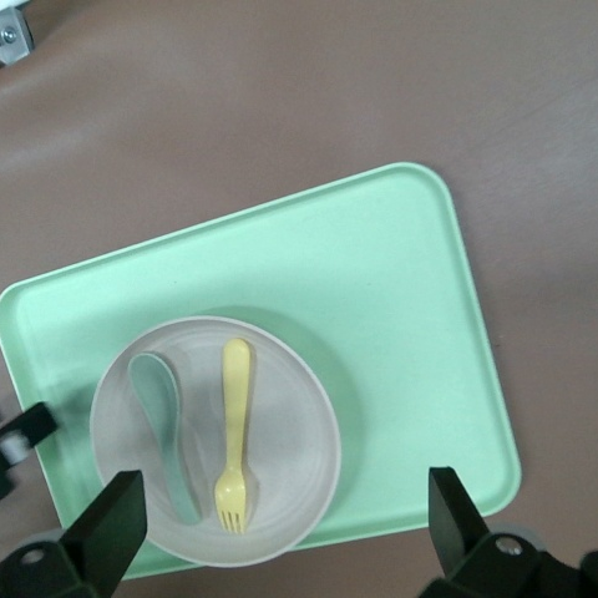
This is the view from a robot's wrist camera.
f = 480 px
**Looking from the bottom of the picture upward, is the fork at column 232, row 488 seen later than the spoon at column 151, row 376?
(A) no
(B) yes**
A

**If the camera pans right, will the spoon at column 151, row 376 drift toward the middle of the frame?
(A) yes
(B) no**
B

